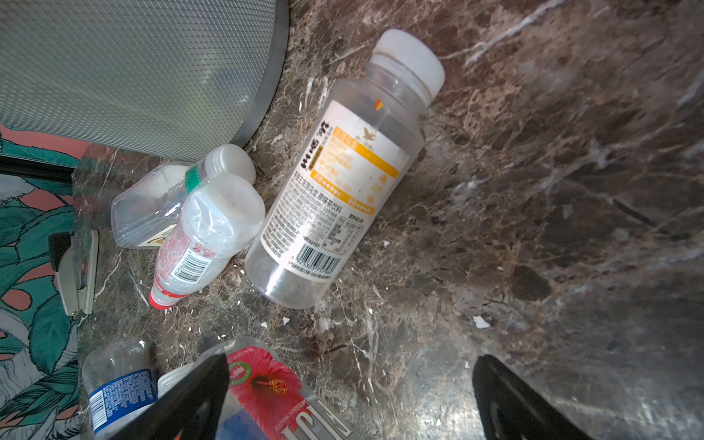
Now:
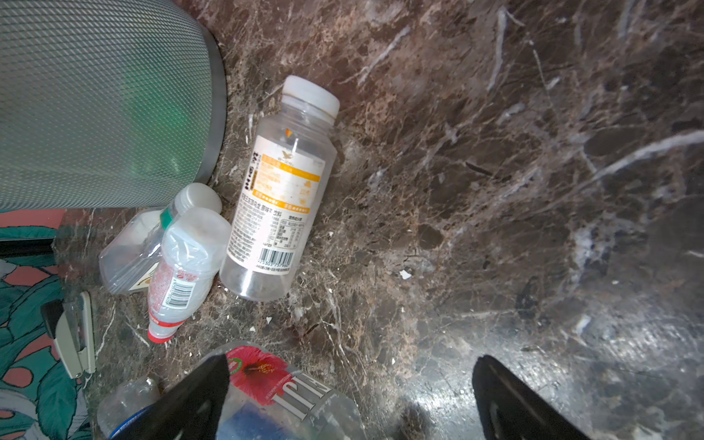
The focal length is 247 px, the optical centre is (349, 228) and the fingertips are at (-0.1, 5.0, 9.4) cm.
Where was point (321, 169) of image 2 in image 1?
[403, 163]
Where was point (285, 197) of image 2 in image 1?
[352, 190]
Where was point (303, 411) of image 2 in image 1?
out of view
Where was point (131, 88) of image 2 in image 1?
[180, 17]
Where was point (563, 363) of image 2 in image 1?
out of view
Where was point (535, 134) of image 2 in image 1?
out of view
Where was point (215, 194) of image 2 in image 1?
[250, 162]
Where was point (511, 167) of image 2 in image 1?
[692, 222]
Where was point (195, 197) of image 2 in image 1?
[229, 161]
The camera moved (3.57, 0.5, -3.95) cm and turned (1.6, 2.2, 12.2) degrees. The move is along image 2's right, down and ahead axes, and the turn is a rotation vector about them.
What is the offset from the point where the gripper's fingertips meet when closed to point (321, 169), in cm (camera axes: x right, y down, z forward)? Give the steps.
Match in image 1: (403, 163)
Lens distortion: small
With the camera's turn undone = (403, 163) rotated by (-1.6, -2.2, -12.2) degrees = (379, 162)
Shift in x = 379 - 321 = 58 px
Pixels from centre = 379 - 349 = 30 px
Depth = (focal length * move right - pixels from centre * move ahead) / shift = (247 * 3.57 - 30 * (-3.95)) / 58 = (881.79 - (-118.5)) / 58 = 1000.29 / 58 = 17.2 cm
Right of the camera ~ -1.9 cm
Down from the camera ~ -3.8 cm
From the fingertips = (right, down, depth) - fingertips = (-1.9, -3.8, 17.2) - (-0.1, 5.0, 9.4) = (-1.8, -8.8, 7.8) cm
If I closed now, would that point be between the fingertips? no
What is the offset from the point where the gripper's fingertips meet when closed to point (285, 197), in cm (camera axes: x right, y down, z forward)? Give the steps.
Match in image 1: (352, 190)
Lens distortion: small
With the camera's turn undone = (352, 190) rotated by (-1.6, -2.2, -12.2) degrees = (335, 198)
Shift in x = 335 - 285 = 50 px
Pixels from centre = 335 - 349 = -14 px
Depth = (focal length * move right - pixels from centre * move ahead) / shift = (247 * 3.57 - (-14) * (-3.95)) / 50 = (881.79 - 55.3) / 50 = 826.49 / 50 = 16.5 cm
Right of the camera ~ -4.3 cm
Down from the camera ~ -1.9 cm
From the fingertips = (right, down, depth) - fingertips = (-4.3, -1.9, 16.5) - (-0.1, 5.0, 9.4) = (-4.2, -6.9, 7.1) cm
If I closed now, would that point be between the fingertips? no
